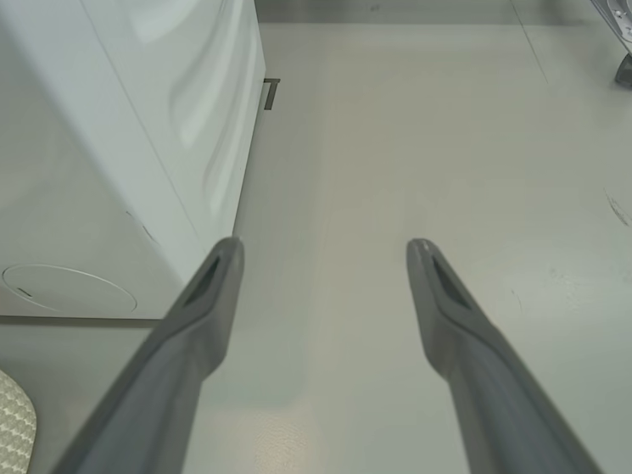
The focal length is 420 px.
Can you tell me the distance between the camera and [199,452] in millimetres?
346

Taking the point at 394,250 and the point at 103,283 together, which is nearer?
the point at 103,283

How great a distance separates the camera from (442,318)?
0.082m

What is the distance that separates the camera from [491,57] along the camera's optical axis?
65.2 centimetres

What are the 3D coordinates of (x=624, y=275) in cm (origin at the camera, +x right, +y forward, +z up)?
(31.1, 42.2, -3.9)

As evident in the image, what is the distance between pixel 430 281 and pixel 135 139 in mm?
216

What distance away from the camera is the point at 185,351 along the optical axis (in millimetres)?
74

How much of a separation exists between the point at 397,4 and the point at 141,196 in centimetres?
70.6

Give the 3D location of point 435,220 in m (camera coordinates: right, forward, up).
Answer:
(0.135, 0.474, 0.019)

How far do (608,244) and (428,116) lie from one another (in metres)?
0.269

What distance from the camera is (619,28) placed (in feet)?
1.924

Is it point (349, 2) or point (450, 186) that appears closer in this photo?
point (450, 186)

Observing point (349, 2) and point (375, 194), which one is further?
point (349, 2)

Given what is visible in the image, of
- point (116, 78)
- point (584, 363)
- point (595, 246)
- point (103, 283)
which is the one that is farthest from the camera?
point (595, 246)

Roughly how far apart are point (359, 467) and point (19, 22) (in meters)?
0.356

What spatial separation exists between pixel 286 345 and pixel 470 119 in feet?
1.306

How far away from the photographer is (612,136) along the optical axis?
53.9 centimetres

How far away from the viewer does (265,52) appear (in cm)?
68.3

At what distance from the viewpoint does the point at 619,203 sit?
1.558 feet

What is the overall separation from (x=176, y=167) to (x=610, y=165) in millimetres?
510

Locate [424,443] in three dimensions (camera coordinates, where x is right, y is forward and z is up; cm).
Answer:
(8.7, 34.3, -16.6)

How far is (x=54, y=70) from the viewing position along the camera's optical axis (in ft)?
0.571

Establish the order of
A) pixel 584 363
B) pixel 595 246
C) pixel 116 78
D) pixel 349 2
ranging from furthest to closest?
pixel 349 2 → pixel 595 246 → pixel 584 363 → pixel 116 78
